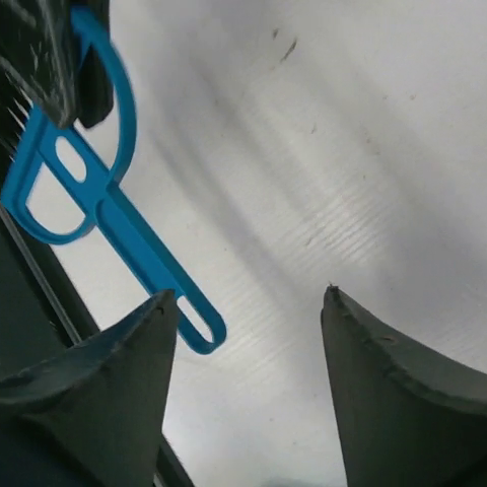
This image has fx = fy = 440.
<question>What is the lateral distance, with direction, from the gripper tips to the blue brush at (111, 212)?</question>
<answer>Left: 5.4cm.</answer>
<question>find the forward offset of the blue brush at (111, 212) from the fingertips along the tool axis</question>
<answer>Around 4.0cm.</answer>
